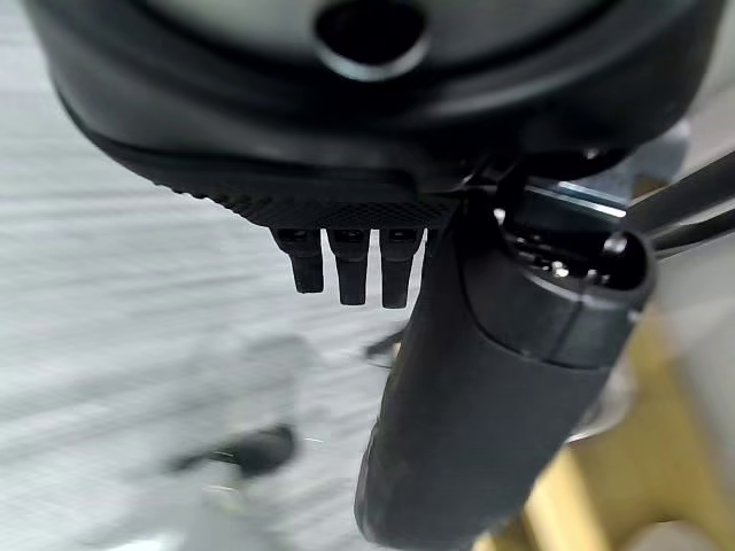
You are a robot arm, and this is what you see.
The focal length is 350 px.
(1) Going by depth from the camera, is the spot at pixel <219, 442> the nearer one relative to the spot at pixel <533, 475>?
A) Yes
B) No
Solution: B
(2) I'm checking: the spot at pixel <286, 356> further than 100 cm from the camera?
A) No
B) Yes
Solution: A
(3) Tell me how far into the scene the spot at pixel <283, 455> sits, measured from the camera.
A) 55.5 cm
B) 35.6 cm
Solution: A
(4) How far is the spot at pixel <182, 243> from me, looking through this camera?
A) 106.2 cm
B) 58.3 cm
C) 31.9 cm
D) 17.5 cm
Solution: B
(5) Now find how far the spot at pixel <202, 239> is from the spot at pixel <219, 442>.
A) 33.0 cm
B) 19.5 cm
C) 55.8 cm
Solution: A
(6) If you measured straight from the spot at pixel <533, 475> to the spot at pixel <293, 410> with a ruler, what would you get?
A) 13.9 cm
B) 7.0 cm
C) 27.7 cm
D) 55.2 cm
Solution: D
